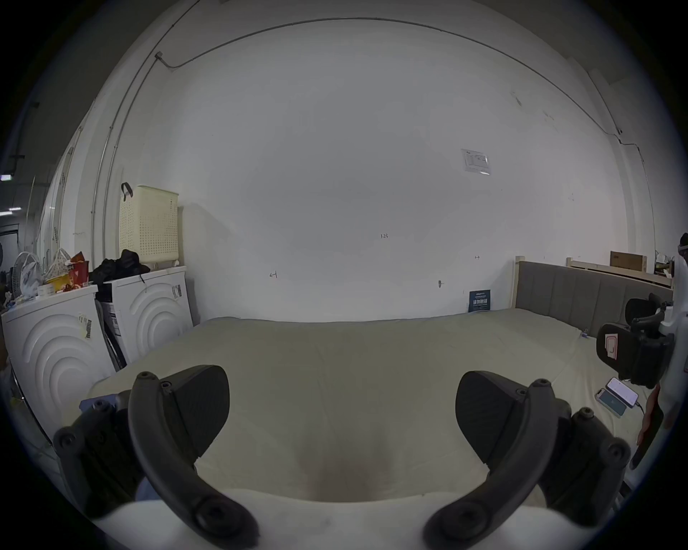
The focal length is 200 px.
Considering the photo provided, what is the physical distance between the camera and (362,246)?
1.100m

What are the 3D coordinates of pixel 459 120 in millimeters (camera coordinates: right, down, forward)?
(781, -1062, 974)

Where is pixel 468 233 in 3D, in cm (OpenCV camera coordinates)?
(75.7, -26.1, 107.8)

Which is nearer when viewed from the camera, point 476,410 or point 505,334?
point 476,410

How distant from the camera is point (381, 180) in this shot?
1.051 metres

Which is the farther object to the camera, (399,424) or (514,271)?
(514,271)

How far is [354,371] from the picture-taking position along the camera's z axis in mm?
609

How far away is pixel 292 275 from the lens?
3.695 ft

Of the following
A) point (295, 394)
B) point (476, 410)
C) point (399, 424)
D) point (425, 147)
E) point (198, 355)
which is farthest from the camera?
point (425, 147)

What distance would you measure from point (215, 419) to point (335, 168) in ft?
3.905

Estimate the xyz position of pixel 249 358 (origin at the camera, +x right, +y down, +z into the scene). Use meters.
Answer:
(-0.357, 0.313, 0.672)

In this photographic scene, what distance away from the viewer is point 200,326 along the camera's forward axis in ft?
3.099

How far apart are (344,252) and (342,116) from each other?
2.797 ft

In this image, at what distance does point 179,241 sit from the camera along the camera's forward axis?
1103mm

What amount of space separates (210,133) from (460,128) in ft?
5.714

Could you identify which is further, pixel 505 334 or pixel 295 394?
pixel 505 334

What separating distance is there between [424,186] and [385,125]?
1.485 ft

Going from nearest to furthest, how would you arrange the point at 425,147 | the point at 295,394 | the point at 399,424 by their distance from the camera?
1. the point at 399,424
2. the point at 295,394
3. the point at 425,147

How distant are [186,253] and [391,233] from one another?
135.5cm

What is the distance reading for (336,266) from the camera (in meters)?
1.116

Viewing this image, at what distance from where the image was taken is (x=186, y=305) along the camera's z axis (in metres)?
1.012

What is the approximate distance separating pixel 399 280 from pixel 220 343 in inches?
38.30

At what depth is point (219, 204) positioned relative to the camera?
3.539 feet
